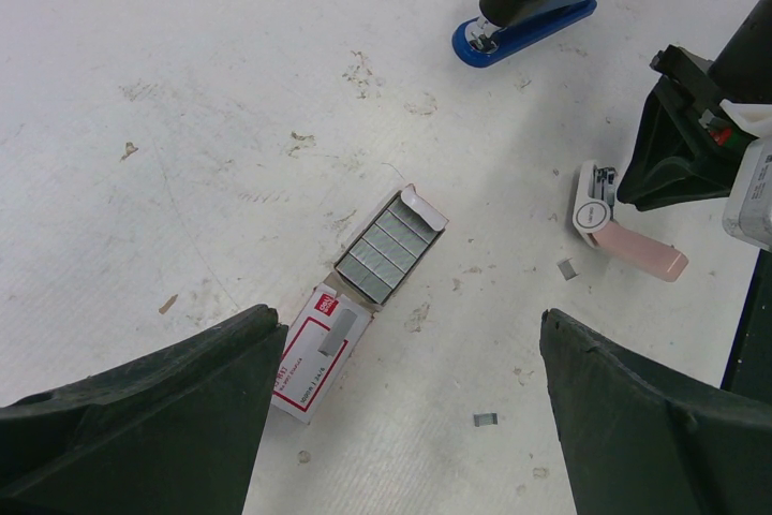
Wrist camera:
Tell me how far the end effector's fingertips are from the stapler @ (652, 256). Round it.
8 inches
